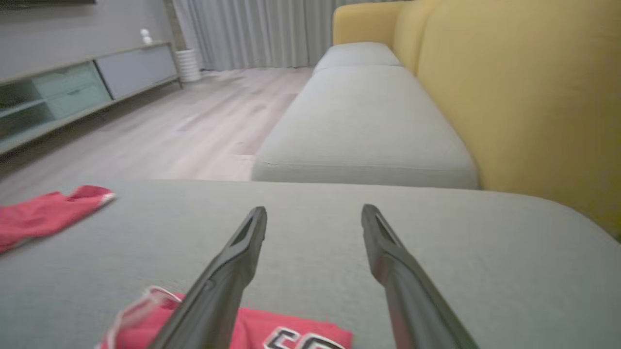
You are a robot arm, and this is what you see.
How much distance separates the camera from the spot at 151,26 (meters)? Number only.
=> 2.56
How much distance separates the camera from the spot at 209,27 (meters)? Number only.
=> 3.27
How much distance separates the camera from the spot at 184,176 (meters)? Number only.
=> 1.21
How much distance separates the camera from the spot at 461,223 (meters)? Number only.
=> 0.34
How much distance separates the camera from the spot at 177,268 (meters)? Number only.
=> 0.29
